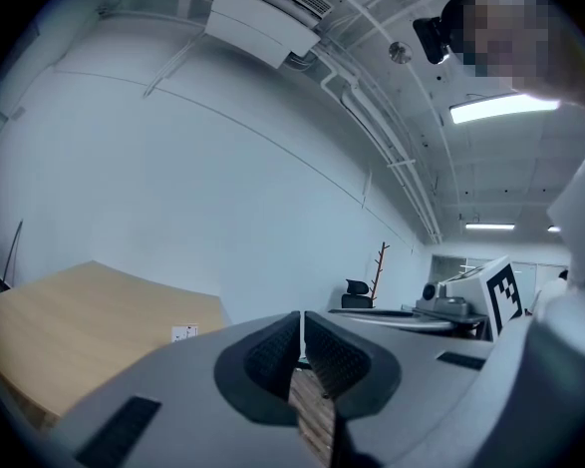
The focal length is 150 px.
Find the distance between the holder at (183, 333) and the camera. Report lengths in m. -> 0.44
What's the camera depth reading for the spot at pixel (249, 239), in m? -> 1.18
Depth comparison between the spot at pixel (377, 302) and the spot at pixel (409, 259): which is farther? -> spot at pixel (409, 259)
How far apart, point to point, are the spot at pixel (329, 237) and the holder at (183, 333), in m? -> 1.48
